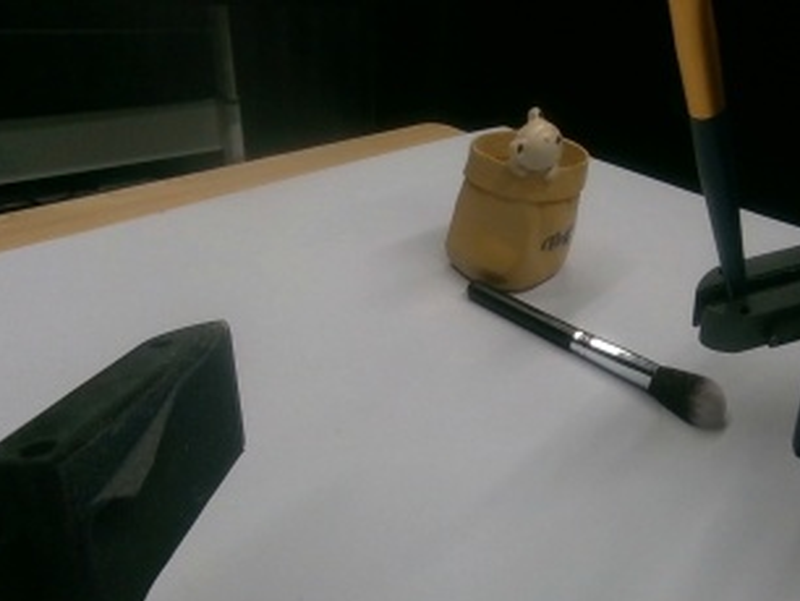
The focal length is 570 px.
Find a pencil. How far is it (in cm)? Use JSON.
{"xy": [707, 103], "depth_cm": 12.0}
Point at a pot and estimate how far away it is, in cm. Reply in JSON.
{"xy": [518, 212], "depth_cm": 32.0}
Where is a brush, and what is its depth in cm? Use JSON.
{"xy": [597, 354], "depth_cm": 29.6}
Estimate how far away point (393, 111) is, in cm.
151.7
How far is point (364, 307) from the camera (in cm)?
32.2
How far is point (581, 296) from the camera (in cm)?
35.8
